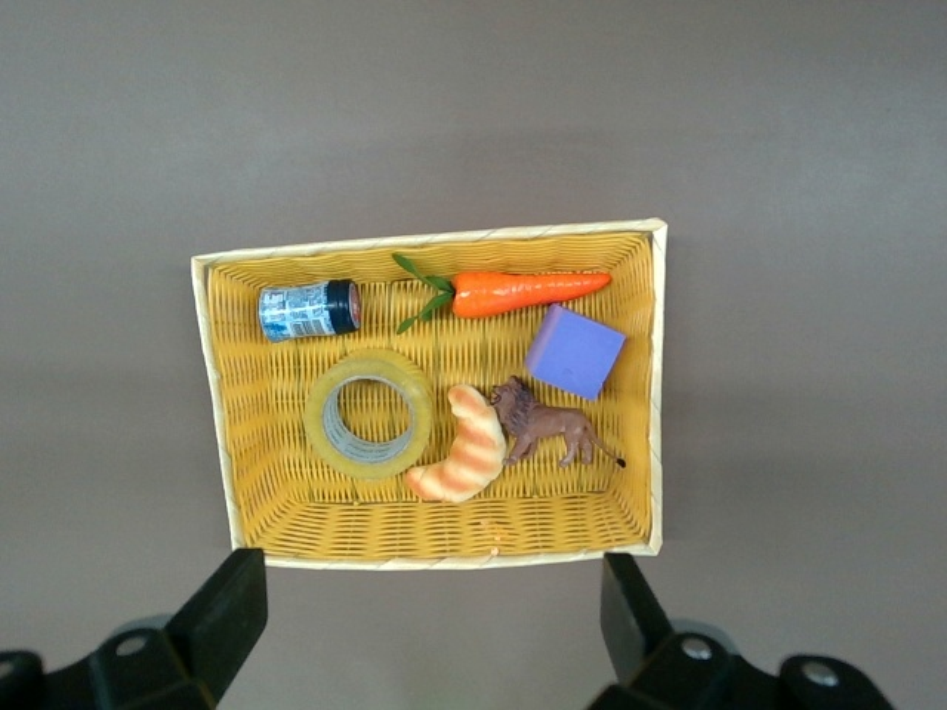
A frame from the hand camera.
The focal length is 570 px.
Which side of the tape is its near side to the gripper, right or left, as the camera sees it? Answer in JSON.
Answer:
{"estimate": "right"}
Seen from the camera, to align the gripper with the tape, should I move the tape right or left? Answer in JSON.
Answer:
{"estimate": "right"}
